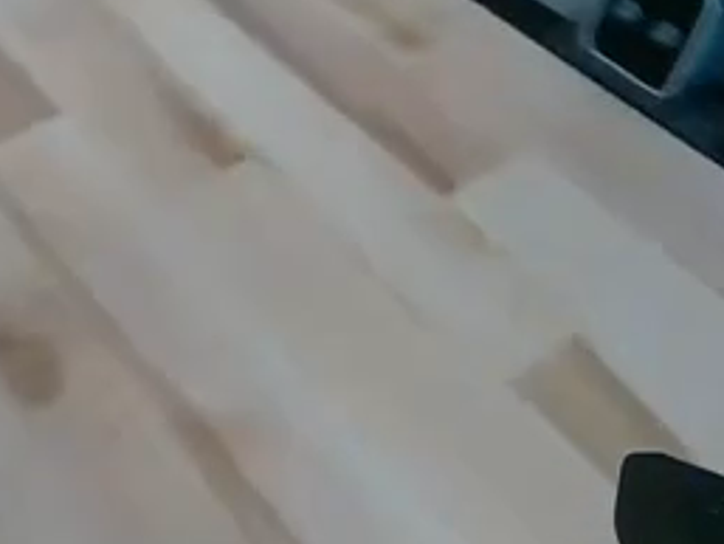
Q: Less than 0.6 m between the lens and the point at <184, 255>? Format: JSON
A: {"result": true}
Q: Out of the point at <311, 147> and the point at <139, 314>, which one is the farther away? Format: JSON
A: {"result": "point at <311, 147>"}
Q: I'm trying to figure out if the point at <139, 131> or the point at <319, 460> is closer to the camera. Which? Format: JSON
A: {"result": "point at <319, 460>"}
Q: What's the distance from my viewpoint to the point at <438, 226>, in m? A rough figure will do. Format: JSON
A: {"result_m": 0.33}
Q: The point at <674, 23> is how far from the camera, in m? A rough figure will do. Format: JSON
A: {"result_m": 0.36}
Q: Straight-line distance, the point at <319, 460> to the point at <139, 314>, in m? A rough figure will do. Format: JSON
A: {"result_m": 0.08}
